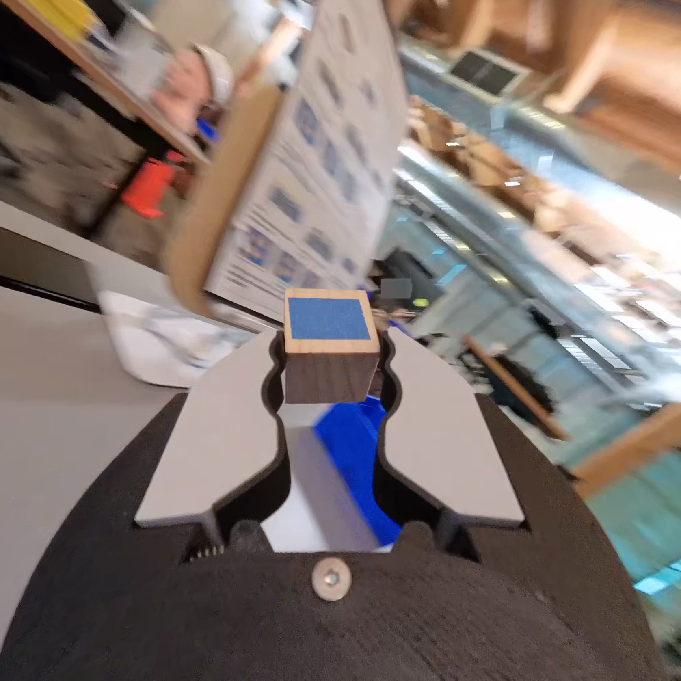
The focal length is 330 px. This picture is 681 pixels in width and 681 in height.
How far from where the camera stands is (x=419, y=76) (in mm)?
3407

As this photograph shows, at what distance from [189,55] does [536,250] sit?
15.228ft

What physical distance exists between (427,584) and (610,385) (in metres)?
6.448

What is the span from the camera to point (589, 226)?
12.731 ft

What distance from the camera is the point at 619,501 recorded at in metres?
4.915

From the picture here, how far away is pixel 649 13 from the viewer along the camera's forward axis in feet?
7.587

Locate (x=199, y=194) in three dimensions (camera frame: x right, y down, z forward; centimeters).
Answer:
(-12.8, -13.1, 30.1)

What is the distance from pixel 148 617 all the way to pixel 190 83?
212.7 centimetres

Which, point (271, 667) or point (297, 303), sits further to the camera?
point (297, 303)

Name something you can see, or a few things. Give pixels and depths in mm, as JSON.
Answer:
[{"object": "wooden cube", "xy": [329, 346], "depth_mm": 129}, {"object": "counter", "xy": [31, 388], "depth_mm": 280}]

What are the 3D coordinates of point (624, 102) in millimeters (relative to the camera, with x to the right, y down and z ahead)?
(2382, -1989, 2879)

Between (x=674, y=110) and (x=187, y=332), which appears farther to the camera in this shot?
(x=674, y=110)

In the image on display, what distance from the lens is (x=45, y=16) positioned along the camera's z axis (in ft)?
3.572

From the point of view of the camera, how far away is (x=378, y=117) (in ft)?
1.637

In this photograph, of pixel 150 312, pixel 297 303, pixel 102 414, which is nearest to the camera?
pixel 297 303

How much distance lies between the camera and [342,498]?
1.755ft

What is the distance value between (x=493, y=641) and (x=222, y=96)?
2218 millimetres

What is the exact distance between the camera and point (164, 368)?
0.425 m
